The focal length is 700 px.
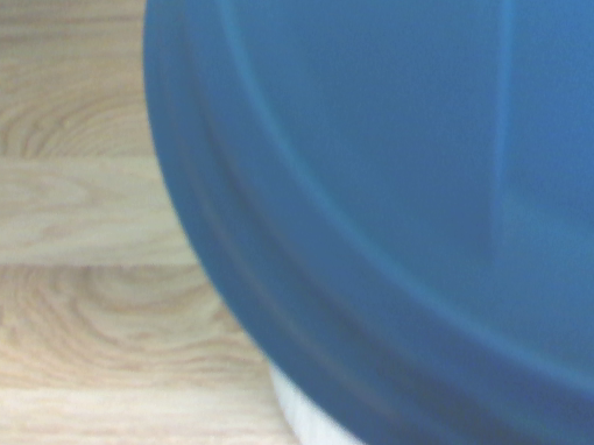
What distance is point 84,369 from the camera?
0.918 ft

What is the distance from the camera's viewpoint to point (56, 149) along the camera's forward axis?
0.313 meters

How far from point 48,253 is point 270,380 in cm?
10.7

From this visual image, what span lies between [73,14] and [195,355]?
0.174 meters

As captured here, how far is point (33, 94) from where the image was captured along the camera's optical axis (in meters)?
0.322

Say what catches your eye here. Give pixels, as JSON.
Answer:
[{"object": "blue lid", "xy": [442, 186]}]

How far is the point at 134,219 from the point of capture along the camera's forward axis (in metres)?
0.302

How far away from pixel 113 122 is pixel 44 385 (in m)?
0.117

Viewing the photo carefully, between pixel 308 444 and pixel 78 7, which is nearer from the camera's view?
pixel 308 444

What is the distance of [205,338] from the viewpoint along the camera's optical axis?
0.936 ft

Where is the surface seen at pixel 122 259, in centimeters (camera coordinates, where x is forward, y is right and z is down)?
(29.6, -7.3, 1.5)

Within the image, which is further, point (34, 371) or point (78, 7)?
point (78, 7)

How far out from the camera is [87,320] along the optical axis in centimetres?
28.6

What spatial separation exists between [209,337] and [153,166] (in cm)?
8.1

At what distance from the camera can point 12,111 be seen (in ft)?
1.048

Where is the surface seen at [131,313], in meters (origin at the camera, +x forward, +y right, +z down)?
(0.288, -0.068, 0.037)

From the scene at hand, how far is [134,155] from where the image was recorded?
313 millimetres
